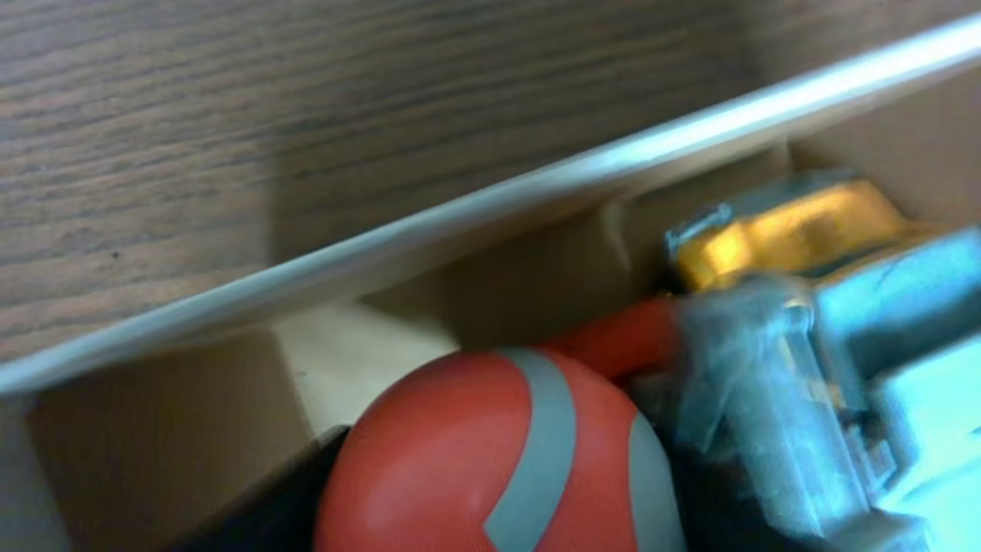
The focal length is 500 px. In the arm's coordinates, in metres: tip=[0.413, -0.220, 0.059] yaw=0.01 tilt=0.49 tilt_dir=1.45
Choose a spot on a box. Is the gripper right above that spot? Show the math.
Box: at (212, 377)
Going straight down, the gripper lands at: (489, 452)
Offset right in the picture: about -0.081 m
Offset up in the picture: about 0.004 m
Picture right, in the arm's axes = (cos(yaw), sin(yaw)) = (cos(0.01), sin(0.01)) = (1.000, 0.010)
Picture up, in the arm's axes = (-sin(yaw), cos(yaw)) = (-0.010, 1.000)
Move = offset right * picture right + offset up * picture up = -0.081 * (1.000, 0.010) + 0.004 * (-0.010, 1.000) = (-0.081, 0.003) m
Goal = tip + move = (0.413, -0.220) + (-0.081, 0.003) = (0.332, -0.217) m
Distance to move = sqrt((-0.081)^2 + 0.003^2) = 0.081 m
Lined up (within 0.02 m)? 0.081 >= 0.02, so no
